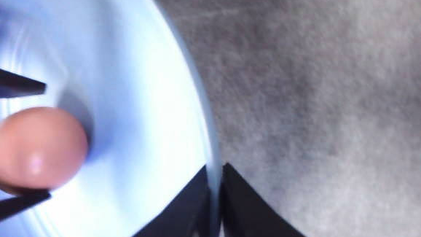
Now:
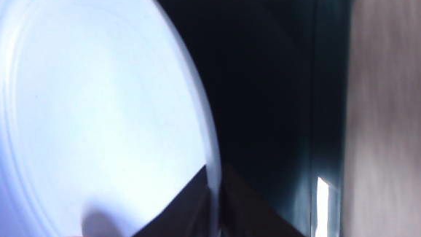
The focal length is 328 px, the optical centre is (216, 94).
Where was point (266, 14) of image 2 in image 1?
out of view
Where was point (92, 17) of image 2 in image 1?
out of view
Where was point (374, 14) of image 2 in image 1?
out of view
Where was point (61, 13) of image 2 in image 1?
out of view
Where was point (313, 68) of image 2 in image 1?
out of view
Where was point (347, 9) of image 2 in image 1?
out of view
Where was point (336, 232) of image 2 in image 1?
out of view
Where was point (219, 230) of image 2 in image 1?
on the gripper
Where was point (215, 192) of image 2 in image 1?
on the gripper
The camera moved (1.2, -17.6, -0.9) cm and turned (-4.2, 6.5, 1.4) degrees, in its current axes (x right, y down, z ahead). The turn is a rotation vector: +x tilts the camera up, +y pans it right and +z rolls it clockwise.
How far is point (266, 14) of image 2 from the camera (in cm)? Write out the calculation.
Match in image 1: out of view, so can't triangulate
Depth by eye: about 14.1 cm
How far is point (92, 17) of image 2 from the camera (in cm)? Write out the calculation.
Match in image 1: out of view, so can't triangulate
Depth by eye: about 15.3 cm
